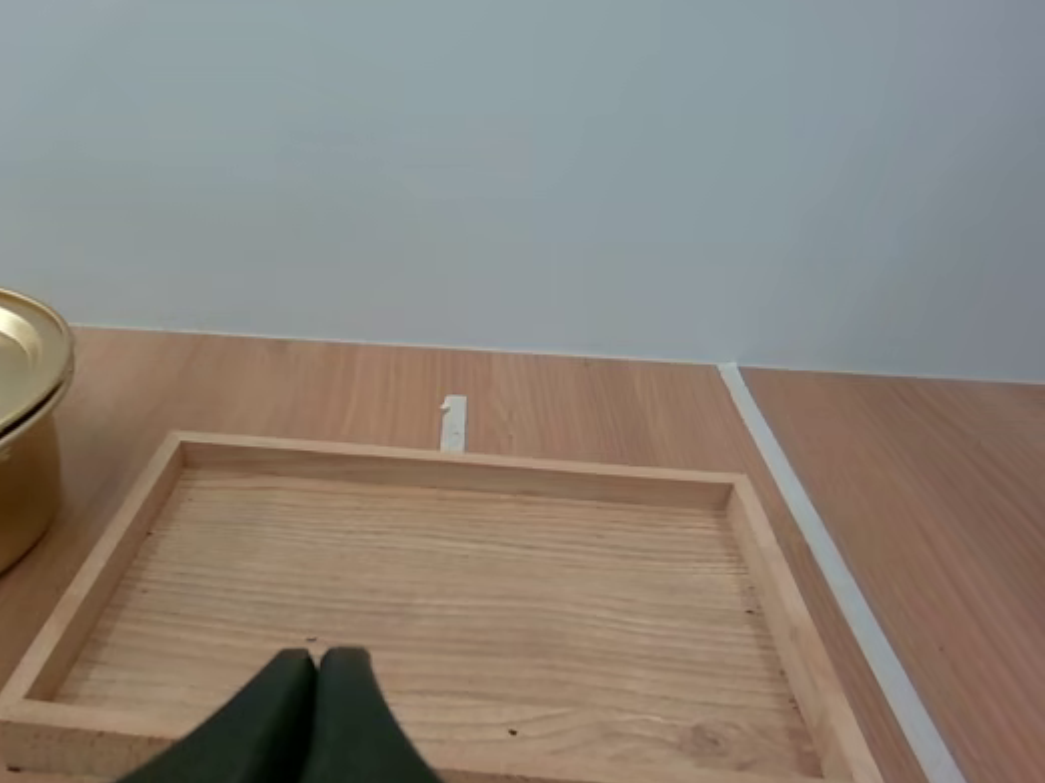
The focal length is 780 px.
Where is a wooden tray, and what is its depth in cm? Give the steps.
Location: (593, 641)
Edges: (64, 596), (831, 669)
Size in pixels = √((831 - 64)² + (669 - 596)²) = 770 px
Physical size ≈ 25.9 cm
Depth = focal length × physical size / size in pixels = 780 × 25.9 / 770 = 26.2 cm
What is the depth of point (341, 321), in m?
0.481
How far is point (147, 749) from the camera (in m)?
0.229
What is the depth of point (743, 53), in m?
0.377
